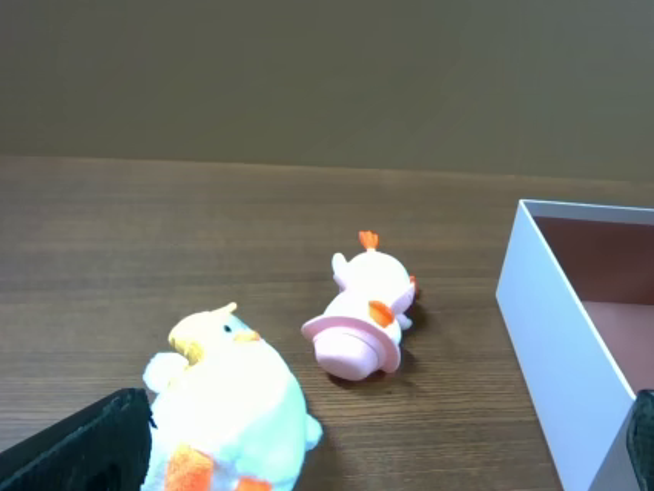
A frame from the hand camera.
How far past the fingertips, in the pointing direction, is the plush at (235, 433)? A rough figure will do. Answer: 0.08 m forward.
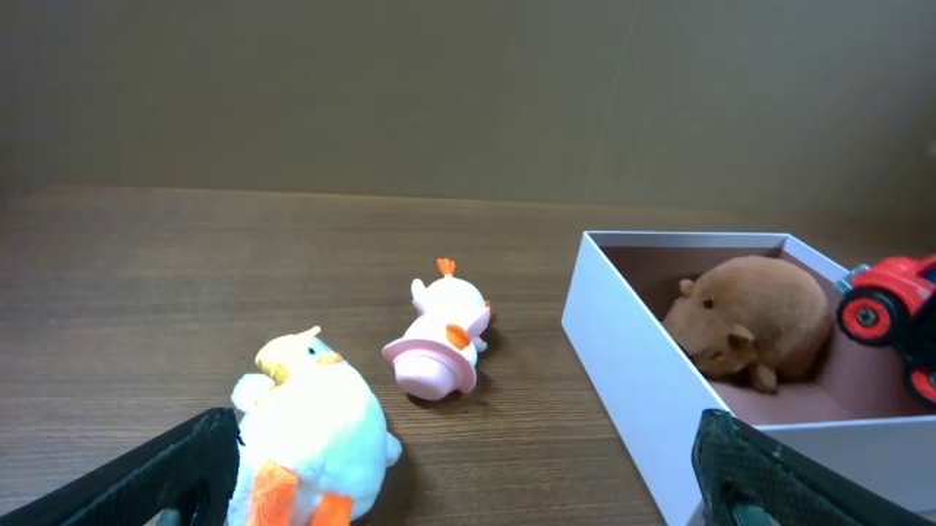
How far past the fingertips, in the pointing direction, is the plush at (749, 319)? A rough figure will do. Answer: 0.21 m forward.
